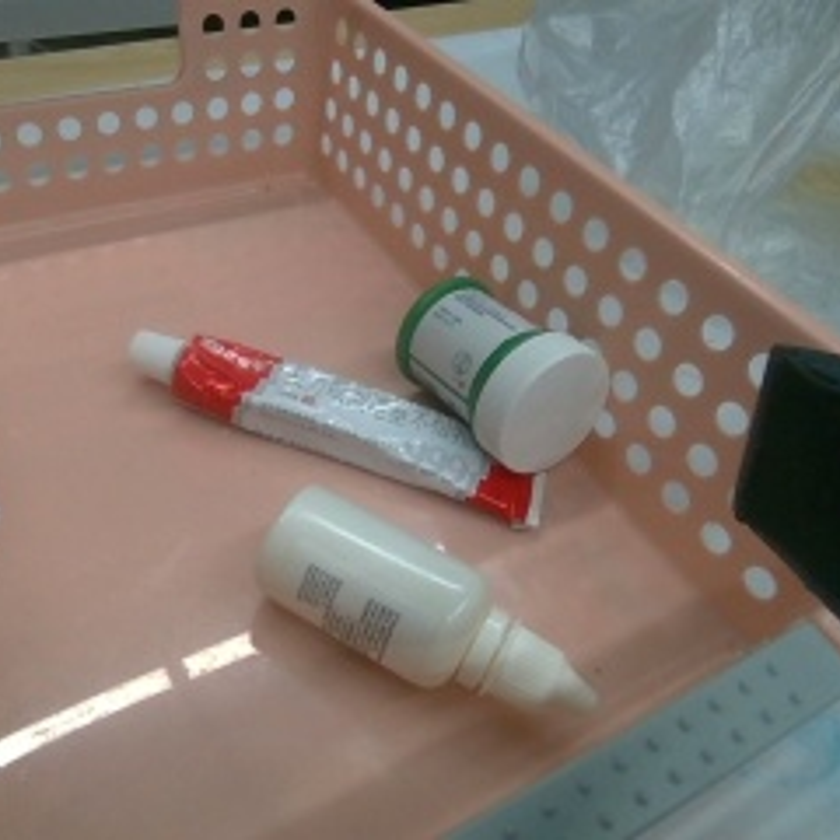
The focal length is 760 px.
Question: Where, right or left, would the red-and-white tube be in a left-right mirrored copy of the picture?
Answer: right

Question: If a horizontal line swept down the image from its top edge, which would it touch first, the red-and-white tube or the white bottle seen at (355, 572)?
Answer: the red-and-white tube

